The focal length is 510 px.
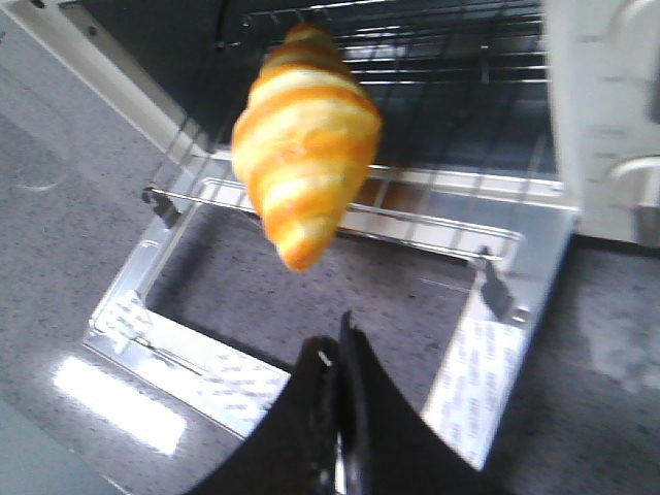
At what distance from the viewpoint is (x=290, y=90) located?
0.810ft

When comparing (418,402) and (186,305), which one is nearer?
(418,402)

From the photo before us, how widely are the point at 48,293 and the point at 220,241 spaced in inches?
7.33

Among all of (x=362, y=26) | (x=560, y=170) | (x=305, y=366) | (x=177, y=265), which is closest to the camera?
(x=305, y=366)

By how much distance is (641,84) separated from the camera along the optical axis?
153 millimetres

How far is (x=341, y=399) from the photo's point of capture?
96 millimetres

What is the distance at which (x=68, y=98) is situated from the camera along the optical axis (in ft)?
2.144

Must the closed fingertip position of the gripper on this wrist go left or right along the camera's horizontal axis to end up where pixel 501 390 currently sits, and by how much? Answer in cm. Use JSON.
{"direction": "right", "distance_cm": 7.2}

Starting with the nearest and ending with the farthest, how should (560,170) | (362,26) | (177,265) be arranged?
1. (560,170)
2. (362,26)
3. (177,265)

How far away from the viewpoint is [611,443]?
226 millimetres

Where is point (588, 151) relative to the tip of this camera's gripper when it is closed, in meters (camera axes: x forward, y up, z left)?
(0.075, 0.064, -0.095)

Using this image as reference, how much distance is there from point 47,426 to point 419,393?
0.287 m

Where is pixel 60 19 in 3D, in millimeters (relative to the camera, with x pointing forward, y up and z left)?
(289, 122, 150)

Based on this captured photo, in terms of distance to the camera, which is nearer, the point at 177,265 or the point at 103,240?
the point at 177,265

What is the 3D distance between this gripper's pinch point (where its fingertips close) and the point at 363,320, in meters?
0.195

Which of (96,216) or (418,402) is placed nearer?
(418,402)

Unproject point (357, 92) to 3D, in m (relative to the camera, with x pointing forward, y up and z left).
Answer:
(0.248, 0.070, -0.015)

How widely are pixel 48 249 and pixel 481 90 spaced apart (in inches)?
16.62

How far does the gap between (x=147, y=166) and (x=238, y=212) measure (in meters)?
0.147

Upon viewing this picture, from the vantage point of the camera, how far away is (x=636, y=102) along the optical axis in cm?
16.2

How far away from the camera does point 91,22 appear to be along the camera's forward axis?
30.1 cm

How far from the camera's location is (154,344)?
0.329 metres

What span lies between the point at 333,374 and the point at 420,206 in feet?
0.665

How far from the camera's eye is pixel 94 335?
356mm

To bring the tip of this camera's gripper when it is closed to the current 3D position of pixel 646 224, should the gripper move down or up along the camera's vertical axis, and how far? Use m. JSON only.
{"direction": "up", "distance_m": 0.036}

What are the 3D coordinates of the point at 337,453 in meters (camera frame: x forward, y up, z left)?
(0.097, -0.041, -0.002)

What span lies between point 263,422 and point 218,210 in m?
0.353
